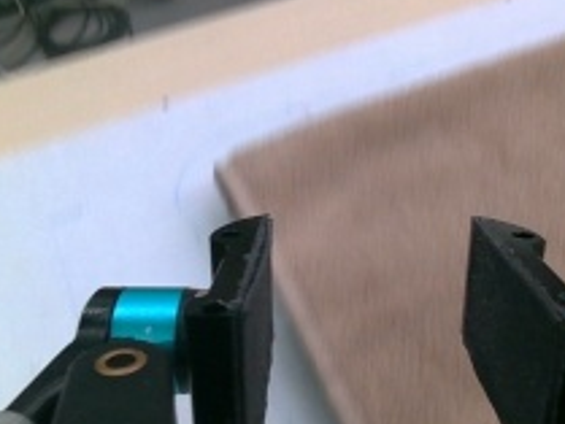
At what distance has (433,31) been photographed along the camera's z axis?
30.8 cm

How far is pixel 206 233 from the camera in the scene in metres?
0.237

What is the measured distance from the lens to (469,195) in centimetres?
24.0

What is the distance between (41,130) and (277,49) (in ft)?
0.405

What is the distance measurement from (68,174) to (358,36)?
0.529ft

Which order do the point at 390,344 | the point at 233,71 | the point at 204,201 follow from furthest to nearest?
the point at 233,71
the point at 204,201
the point at 390,344

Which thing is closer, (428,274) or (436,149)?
(428,274)

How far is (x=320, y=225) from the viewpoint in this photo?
0.236 metres

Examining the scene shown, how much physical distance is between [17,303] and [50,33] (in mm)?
1244

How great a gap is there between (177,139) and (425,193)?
0.371 ft

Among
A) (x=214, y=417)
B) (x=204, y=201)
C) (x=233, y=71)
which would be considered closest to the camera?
(x=214, y=417)

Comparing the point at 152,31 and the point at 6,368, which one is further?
the point at 152,31

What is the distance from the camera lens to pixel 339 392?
19.3cm

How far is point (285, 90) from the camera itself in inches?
11.22

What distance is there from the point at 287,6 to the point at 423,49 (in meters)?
0.086

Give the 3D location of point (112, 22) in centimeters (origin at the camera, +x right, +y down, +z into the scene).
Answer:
(-37.5, -41.8, 133.7)

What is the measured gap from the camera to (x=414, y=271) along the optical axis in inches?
8.66

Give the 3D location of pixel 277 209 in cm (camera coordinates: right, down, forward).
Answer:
(-0.2, -0.1, 24.2)

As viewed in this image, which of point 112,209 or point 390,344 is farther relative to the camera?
point 112,209

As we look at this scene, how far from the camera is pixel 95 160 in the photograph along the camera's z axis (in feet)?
0.866

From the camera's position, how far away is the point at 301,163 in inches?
10.10

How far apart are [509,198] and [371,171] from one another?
0.191ft

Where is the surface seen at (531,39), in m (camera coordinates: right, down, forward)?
(0.129, -0.090, 0.301)
